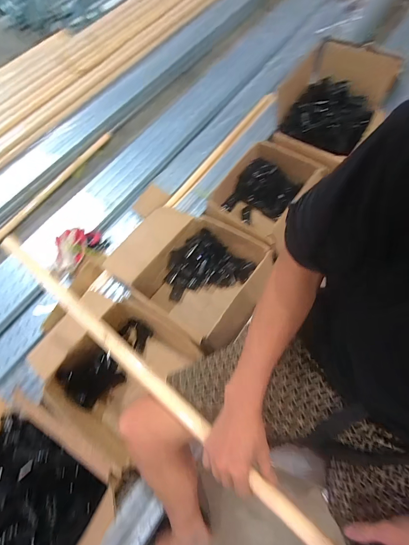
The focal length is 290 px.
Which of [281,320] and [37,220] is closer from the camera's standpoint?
[281,320]

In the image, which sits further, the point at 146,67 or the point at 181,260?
the point at 146,67

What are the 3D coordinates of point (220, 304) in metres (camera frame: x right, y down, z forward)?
(0.048, 0.104, 0.859)

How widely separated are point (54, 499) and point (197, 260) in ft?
2.283

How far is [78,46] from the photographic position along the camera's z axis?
1418mm

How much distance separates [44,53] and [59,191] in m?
0.689

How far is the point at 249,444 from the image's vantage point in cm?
37.9

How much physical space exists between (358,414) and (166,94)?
168.1cm

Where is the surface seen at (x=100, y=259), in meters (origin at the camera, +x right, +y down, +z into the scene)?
(-0.345, -0.034, 0.976)

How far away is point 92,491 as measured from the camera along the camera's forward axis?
62.5cm

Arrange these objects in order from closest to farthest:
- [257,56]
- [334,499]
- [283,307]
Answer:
[283,307] < [334,499] < [257,56]

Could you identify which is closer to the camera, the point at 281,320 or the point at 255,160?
the point at 281,320

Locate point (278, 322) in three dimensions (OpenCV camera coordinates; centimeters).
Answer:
(10.6, 7.5, 40.5)

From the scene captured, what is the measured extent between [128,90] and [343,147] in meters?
1.005

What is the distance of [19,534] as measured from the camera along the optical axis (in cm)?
54.5

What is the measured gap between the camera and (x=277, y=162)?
1049mm

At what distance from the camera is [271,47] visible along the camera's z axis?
150.2 centimetres

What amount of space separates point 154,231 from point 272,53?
47.87 inches

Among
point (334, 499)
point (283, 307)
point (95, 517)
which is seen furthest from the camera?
point (95, 517)

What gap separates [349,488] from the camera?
1.424ft

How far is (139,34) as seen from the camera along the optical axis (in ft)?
5.090

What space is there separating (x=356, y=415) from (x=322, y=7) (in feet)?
7.150

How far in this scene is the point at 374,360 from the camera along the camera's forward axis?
412 millimetres
